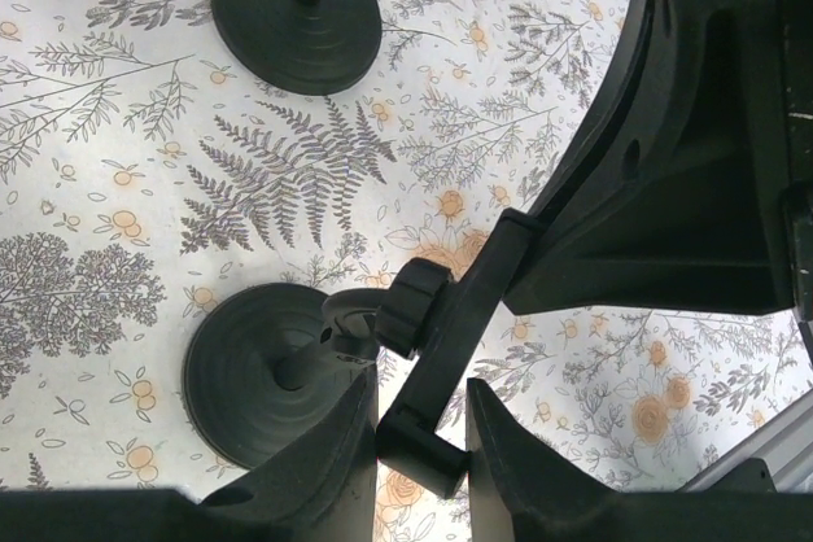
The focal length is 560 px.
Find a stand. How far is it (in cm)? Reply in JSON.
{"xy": [306, 42], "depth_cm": 35.7}
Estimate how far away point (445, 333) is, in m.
0.14
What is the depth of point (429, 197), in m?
0.40
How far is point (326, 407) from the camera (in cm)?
33.4
